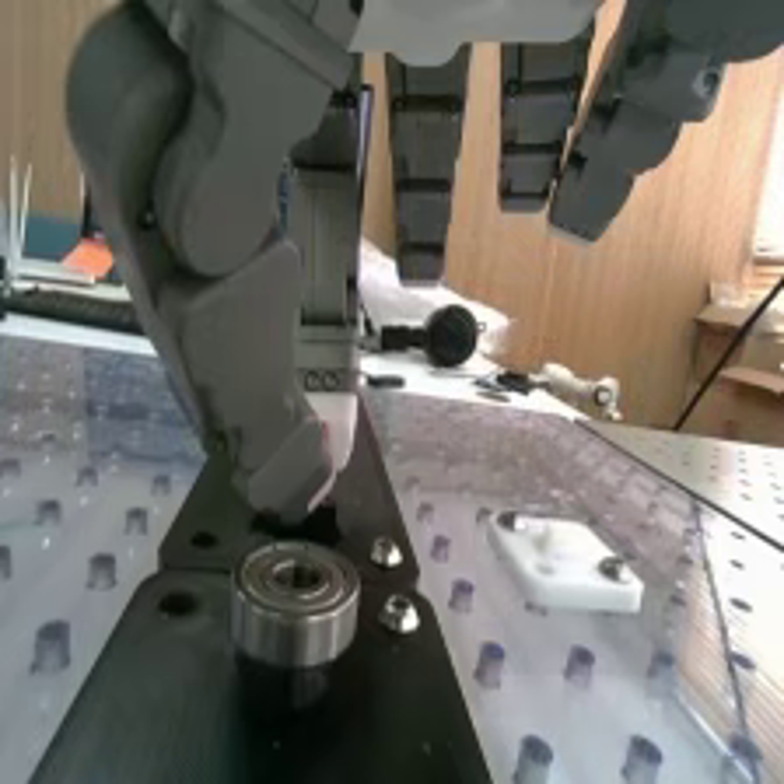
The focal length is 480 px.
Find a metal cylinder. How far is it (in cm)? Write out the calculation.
Position in the image: (295, 607)
Opposite edges: (232, 605), (355, 605)
Size in pixels = 355 - 232 = 123 px
Actual size ≈ 2.1 cm
Depth = focal length × actual size / size in pixels = 480 × 2.1 / 123 = 8.2 cm
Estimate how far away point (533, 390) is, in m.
0.906
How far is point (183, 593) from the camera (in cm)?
10.7
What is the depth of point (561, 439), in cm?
33.4
